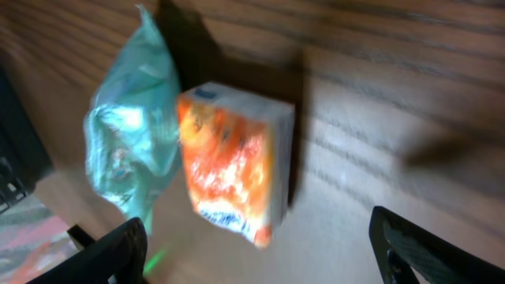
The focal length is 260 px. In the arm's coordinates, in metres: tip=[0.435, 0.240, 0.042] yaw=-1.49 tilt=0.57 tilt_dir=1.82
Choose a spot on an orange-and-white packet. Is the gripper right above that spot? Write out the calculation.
Orange-and-white packet: at (235, 123)
Spot straight below the gripper: (283, 192)
Offset right in the image ≈ -0.021 m
Offset up in the image ≈ 0.032 m
Image right, in the arm's axes = (cos(yaw), sin(yaw)) = (cos(-1.49), sin(-1.49)) = (0.081, -0.997)
Image up, in the arm's axes = (-sin(yaw), cos(yaw)) = (0.997, 0.081)
Move = offset right × image right + offset up × image up = -0.021 × (0.081, -0.997) + 0.032 × (0.997, 0.081) = (0.030, 0.024) m
Goal = tip + move = (0.435, 0.240) + (0.030, 0.024) = (0.465, 0.264) m
Distance to move = √(0.030² + 0.024²) = 0.038 m
Lined up (within 0.02 m)? 0.038 ≥ 0.02, so no
